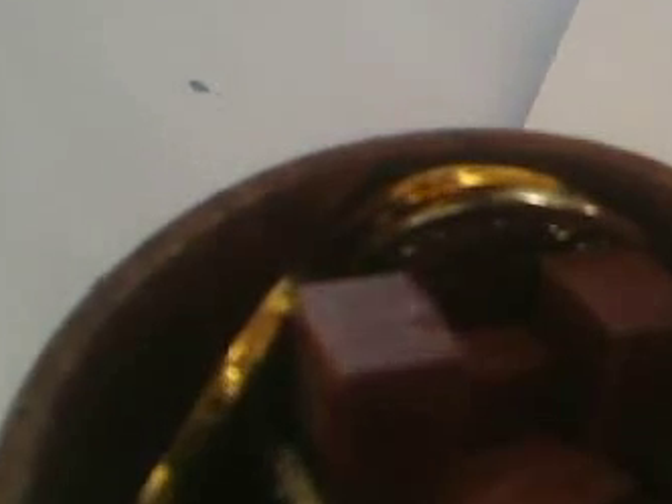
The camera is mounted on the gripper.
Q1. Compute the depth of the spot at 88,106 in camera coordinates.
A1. approx. 46.2 centimeters

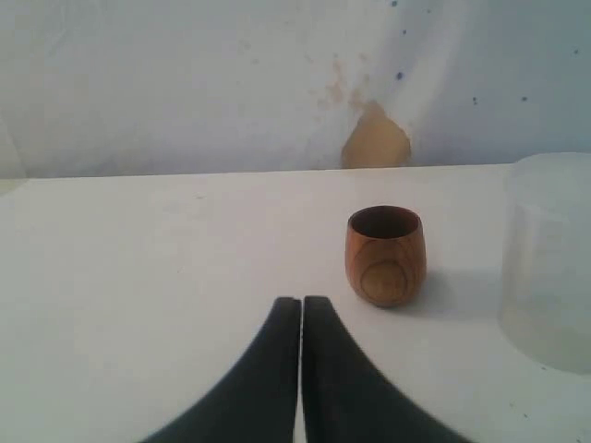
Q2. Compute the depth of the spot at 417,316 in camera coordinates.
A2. approx. 40.9 centimeters

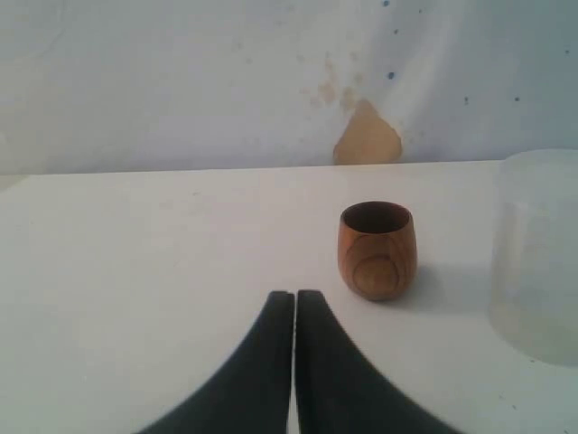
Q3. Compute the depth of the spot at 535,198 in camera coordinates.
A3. approx. 58.7 centimeters

